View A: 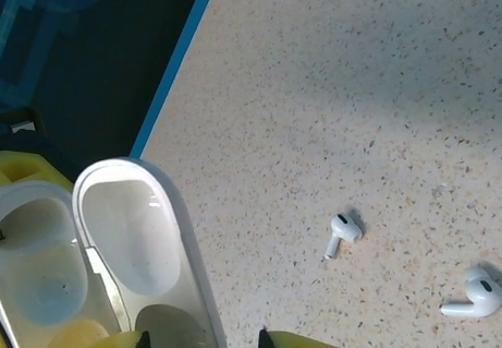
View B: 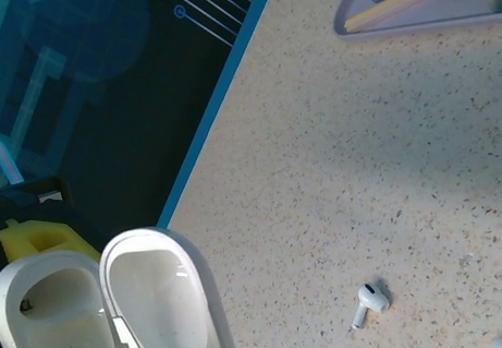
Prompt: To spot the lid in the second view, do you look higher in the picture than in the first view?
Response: no

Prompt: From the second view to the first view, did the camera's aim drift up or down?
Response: down

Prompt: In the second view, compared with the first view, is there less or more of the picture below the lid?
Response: less

